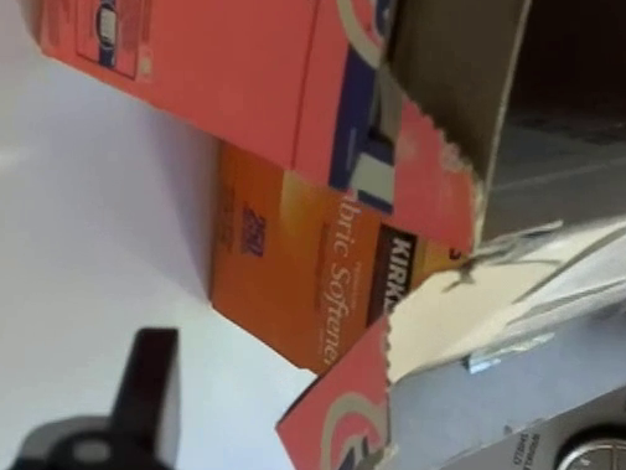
> Of the orange carton located at column 279, row 261 and the orange box located at column 212, row 0, which sits deeper in the scene?
the orange carton
> Of the point at column 279, row 315 and the point at column 506, row 388, which sits deeper in the scene?
the point at column 279, row 315
> Of the point at column 270, row 300 and the point at column 402, row 408, which sits deeper in the scene?
the point at column 270, row 300
> Of the point at column 371, row 66 and the point at column 46, row 196, which sits deeper in the scene?
the point at column 46, row 196
> Distance of the point at column 22, row 360 from the lens?
15.2 inches
> need distance the point at column 22, row 360 to the orange carton located at column 279, row 261
4.7 inches
